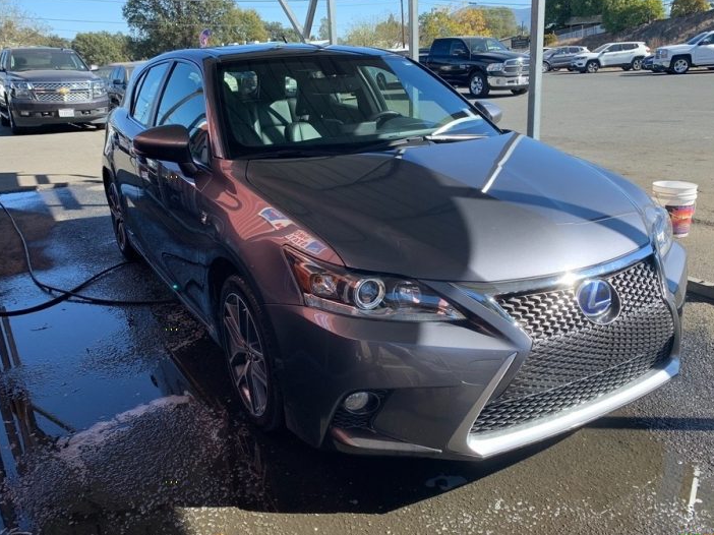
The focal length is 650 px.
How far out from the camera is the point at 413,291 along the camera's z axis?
7.66ft

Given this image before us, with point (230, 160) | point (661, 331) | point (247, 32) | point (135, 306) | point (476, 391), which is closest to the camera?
point (476, 391)

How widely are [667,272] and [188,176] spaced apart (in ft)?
7.86

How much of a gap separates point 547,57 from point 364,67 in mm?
43379

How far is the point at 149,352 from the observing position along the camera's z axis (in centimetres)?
408

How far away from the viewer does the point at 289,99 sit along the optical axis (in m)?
3.66

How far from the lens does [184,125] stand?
3.78 m

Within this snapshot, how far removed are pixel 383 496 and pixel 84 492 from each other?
4.17 ft

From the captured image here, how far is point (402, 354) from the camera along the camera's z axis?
2247mm

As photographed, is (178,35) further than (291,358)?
Yes

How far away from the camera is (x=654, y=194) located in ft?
17.6

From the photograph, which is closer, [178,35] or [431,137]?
[431,137]

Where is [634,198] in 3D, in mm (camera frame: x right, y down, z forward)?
(1281, -317, 2980)

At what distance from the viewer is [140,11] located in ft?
190

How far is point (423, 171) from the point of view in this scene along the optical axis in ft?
10.0

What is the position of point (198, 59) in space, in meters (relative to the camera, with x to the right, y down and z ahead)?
(-0.94, -1.24, 3.91)

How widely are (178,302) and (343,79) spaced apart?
6.78ft

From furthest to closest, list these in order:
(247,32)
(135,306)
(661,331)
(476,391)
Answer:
(247,32) > (135,306) > (661,331) > (476,391)

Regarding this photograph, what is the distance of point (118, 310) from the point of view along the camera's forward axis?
15.7 feet

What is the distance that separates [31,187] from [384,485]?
847 cm

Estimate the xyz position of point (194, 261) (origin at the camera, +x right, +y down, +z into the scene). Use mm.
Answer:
(-851, -29, 3426)

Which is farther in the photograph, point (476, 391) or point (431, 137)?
point (431, 137)

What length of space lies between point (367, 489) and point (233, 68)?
95.8 inches
